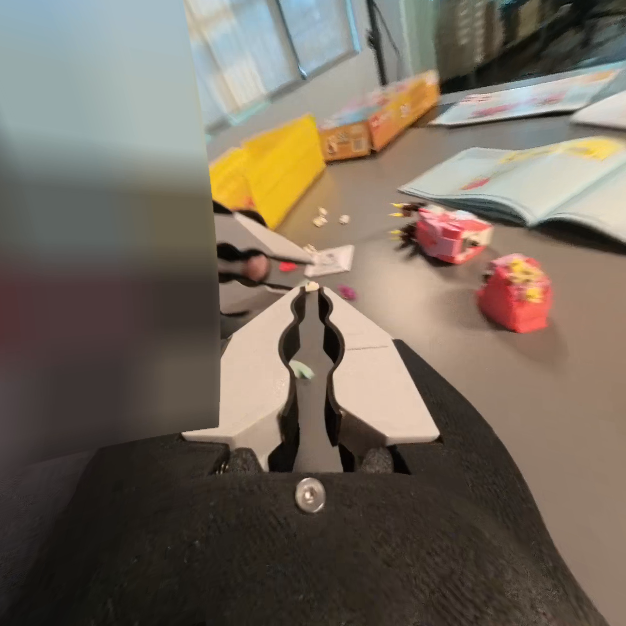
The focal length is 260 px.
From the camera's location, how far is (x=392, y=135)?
55.6 cm

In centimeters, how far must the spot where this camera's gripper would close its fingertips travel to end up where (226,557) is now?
12.3

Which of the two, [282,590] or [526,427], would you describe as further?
[526,427]

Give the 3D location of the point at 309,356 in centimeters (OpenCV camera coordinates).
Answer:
(-0.3, 4.0, 24.0)

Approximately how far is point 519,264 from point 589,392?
82mm

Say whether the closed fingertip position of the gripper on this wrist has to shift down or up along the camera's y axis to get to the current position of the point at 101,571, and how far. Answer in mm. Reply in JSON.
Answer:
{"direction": "down", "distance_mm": 54}

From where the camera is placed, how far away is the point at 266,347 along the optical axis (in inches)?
3.65

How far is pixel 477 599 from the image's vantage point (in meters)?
0.039

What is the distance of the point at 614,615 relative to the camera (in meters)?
0.099

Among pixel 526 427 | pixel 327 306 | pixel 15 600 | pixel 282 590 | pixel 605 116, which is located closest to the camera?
pixel 282 590

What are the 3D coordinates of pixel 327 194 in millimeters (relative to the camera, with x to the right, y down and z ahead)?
(27, -221, 491)

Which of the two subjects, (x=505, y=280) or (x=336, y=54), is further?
(x=336, y=54)

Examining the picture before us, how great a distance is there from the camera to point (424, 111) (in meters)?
0.608

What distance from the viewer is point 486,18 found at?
9.048ft

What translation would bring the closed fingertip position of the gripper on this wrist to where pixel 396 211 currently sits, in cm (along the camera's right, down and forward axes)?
(11.3, -12.4, 20.3)

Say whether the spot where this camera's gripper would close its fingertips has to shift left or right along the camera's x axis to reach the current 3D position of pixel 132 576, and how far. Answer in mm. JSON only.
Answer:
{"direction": "left", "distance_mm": 28}

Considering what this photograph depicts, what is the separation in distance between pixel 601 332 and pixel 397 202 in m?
0.273

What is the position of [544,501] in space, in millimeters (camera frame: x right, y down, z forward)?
(111, 90, 126)

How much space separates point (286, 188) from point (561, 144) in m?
0.387

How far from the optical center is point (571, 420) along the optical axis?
14.2cm

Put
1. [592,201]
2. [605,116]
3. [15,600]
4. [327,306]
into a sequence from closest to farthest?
[327,306] → [15,600] → [592,201] → [605,116]

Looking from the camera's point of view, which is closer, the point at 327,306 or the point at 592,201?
the point at 327,306

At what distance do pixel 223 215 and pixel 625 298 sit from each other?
271 millimetres

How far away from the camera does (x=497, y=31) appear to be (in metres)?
2.796

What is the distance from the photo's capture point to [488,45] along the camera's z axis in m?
2.876

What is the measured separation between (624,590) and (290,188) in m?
0.560
